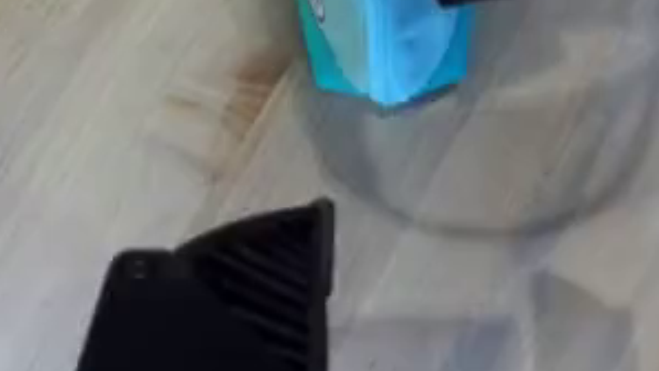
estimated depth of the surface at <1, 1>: 416 mm
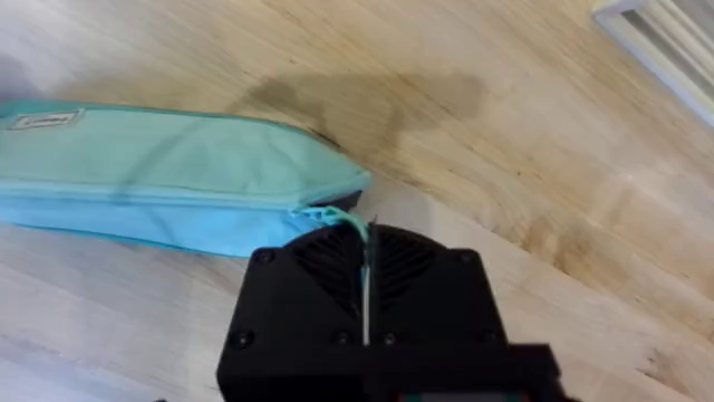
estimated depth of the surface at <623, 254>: 352 mm
